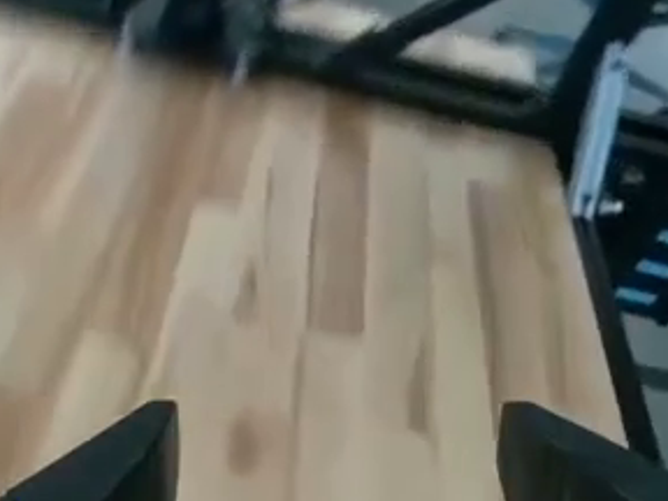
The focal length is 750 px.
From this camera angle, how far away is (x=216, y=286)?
511 millimetres

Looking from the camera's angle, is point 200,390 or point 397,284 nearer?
point 200,390

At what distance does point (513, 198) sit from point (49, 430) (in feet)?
1.465

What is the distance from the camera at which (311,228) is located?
0.582 meters

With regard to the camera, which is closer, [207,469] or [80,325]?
[207,469]

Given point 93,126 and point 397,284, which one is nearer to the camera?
point 397,284

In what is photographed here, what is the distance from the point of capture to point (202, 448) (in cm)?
41.7

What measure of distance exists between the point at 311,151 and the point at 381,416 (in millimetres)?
269

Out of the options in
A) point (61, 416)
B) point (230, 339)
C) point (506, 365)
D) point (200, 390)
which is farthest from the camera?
point (506, 365)

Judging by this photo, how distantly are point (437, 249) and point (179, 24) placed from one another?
0.317 meters

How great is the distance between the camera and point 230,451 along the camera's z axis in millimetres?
421

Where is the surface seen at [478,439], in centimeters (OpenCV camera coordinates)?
(9.1, 12.0, 47.5)

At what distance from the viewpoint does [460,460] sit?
46.0 cm

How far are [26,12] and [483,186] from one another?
1.480 feet

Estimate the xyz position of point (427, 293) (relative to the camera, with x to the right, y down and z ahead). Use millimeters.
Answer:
(68, 33, 563)

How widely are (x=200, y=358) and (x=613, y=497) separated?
0.406 metres

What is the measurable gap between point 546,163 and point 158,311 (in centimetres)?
42.4

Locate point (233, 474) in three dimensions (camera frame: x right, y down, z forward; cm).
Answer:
(-5.7, 12.6, 41.1)

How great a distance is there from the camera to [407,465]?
0.447 metres

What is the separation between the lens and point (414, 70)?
0.764 metres

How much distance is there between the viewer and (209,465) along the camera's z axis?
0.411 m

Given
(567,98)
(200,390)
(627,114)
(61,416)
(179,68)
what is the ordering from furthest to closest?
1. (627,114)
2. (567,98)
3. (179,68)
4. (200,390)
5. (61,416)

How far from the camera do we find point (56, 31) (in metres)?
0.689
